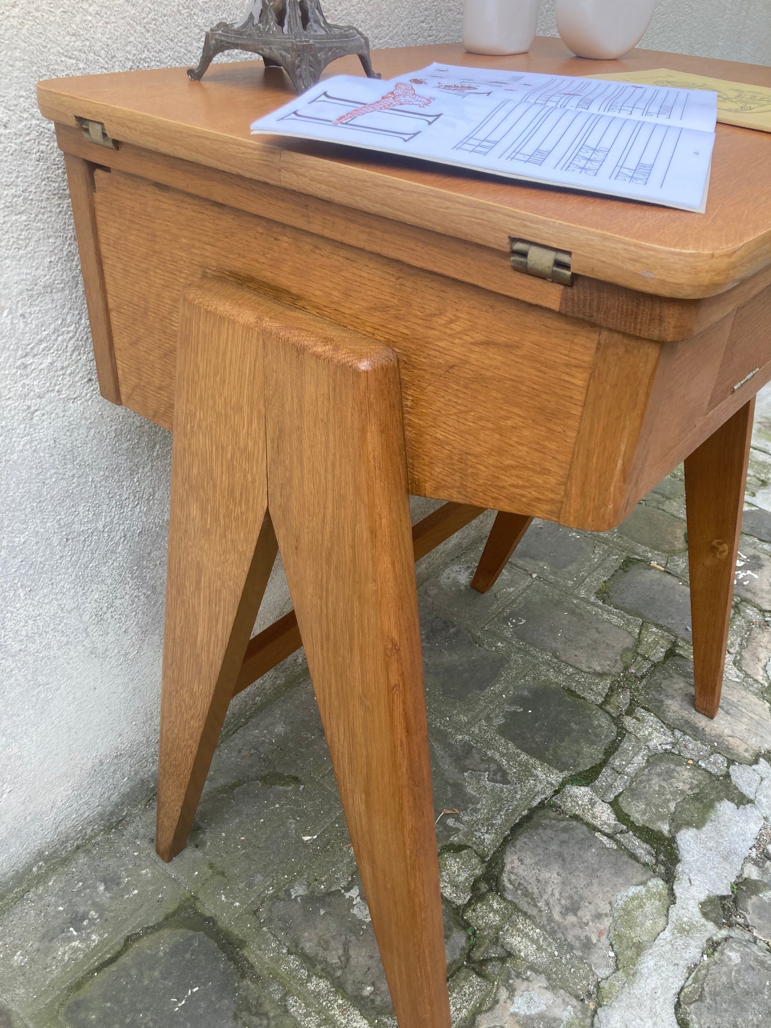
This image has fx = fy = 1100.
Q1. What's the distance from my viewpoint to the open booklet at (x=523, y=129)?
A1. About 0.819 m

